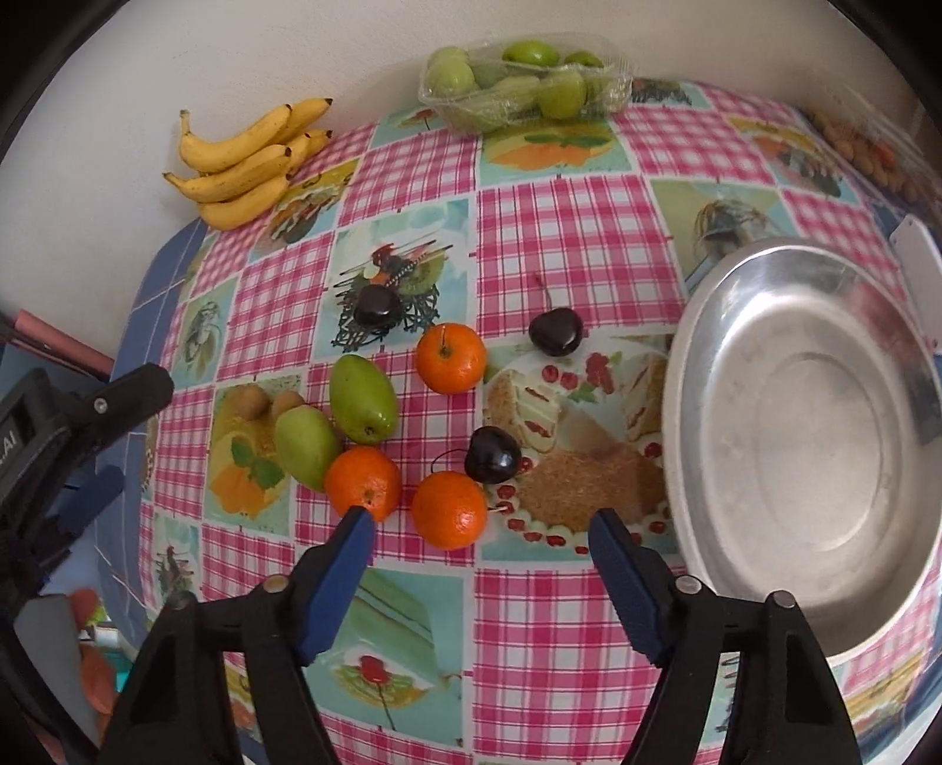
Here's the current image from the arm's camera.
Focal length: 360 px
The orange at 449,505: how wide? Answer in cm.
approximately 3.5 centimetres
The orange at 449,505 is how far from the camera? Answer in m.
approximately 0.155 metres
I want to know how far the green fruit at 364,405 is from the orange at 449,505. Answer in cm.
approximately 6.8 centimetres
